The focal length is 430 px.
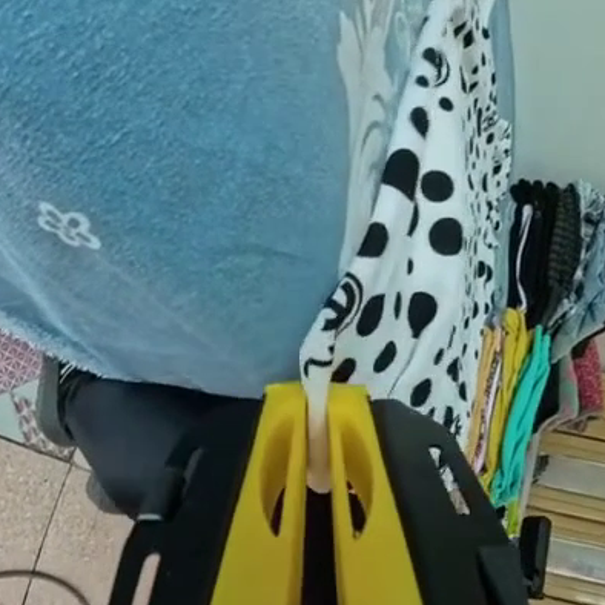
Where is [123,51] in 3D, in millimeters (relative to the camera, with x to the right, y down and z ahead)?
(-52, -77, 114)

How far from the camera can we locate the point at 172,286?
0.640 feet

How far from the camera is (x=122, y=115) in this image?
0.128 meters

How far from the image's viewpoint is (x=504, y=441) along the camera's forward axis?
3.046 feet

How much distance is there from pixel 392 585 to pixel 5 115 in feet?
0.544

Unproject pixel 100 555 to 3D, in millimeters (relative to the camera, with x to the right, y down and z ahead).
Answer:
(-540, 624, 910)

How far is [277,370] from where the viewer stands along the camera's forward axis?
26.6cm

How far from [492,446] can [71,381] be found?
3.063 feet

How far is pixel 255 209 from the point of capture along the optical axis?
0.176m

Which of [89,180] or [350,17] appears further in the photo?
[350,17]

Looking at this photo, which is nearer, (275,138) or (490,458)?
(275,138)

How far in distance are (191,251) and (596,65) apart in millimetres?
1447

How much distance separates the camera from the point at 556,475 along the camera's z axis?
79.96 inches

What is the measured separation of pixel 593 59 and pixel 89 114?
4.796 ft

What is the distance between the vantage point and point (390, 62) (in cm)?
24.4

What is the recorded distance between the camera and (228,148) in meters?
0.154

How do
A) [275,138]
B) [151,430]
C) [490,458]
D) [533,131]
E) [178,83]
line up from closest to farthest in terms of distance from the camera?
1. [178,83]
2. [275,138]
3. [151,430]
4. [490,458]
5. [533,131]

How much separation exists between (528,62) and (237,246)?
4.588 ft

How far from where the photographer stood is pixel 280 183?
6.91 inches

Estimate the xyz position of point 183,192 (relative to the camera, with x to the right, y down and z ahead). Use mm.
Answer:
(-44, -42, 157)

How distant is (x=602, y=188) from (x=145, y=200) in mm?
1735

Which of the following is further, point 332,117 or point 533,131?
point 533,131

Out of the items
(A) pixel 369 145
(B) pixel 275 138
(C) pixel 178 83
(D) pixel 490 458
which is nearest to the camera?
(C) pixel 178 83
